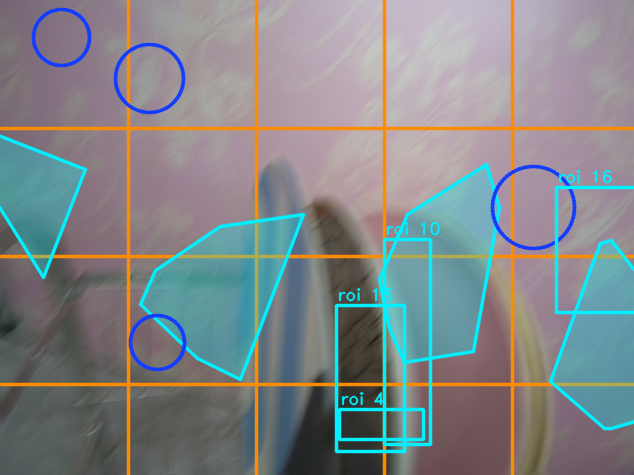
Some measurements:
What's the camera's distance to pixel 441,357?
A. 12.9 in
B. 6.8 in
B. 6.8 in
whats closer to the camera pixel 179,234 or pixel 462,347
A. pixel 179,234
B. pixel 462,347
B. pixel 462,347
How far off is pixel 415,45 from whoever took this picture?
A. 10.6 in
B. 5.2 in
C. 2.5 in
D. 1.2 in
A. 10.6 in
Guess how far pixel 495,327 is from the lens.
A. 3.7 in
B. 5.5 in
B. 5.5 in
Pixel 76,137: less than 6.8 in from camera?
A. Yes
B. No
B. No
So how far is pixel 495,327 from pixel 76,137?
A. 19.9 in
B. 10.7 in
A. 19.9 in
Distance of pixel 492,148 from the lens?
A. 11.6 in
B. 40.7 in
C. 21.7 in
A. 11.6 in
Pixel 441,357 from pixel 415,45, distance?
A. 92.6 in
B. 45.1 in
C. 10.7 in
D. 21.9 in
C. 10.7 in
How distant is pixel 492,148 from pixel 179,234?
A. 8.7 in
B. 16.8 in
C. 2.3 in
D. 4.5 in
B. 16.8 in
